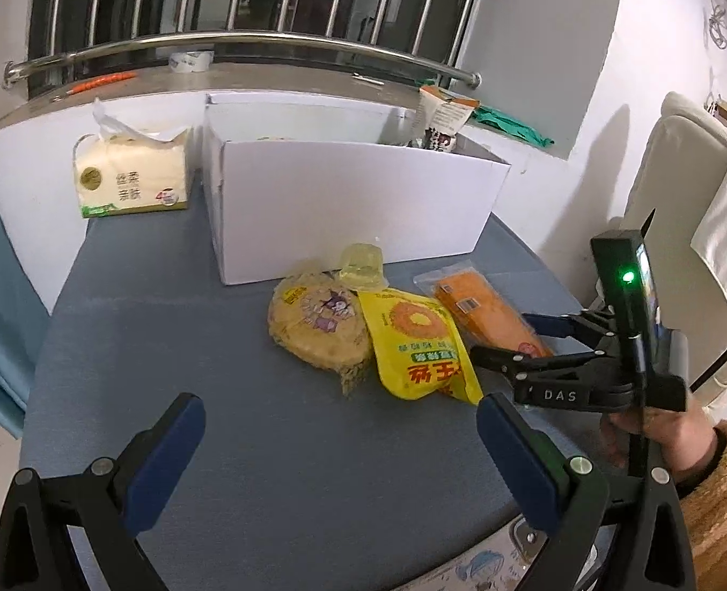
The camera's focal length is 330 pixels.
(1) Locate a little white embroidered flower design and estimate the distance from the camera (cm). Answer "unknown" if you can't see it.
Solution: unknown
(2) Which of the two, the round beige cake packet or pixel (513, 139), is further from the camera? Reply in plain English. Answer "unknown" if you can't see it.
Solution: My answer is pixel (513, 139).
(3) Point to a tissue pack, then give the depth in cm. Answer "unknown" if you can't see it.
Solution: (133, 177), 26 cm
